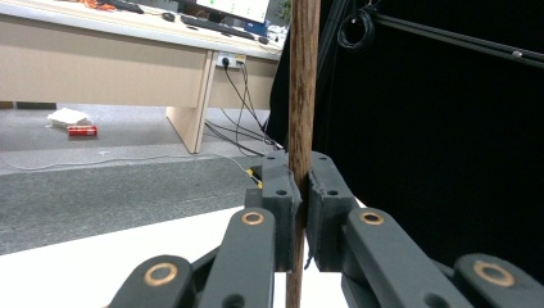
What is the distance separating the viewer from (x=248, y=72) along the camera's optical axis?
1.673 meters

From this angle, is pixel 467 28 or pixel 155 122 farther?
pixel 155 122

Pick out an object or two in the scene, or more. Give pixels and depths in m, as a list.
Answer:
- stick [302, 90]: 0.087 m

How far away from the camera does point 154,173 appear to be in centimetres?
155.4

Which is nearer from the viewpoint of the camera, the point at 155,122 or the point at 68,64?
the point at 68,64

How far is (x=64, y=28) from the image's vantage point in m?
1.123

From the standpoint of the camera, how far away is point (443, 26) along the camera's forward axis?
1066 mm

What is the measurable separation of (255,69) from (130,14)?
2.324 ft

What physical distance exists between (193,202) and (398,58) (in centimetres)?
119.3

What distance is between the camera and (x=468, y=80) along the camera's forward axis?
1024 millimetres

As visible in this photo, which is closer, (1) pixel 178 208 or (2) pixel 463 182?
(2) pixel 463 182

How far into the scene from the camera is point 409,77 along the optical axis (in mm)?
1181

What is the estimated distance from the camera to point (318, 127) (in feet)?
5.171

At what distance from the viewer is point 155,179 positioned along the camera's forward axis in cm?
151.4

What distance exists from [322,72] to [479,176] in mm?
823

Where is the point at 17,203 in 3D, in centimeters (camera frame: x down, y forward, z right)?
(20.3, 114.5, -105.3)

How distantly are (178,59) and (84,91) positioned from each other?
0.472 m

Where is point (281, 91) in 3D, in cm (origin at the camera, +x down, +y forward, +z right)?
(-37.0, 164.4, 6.2)
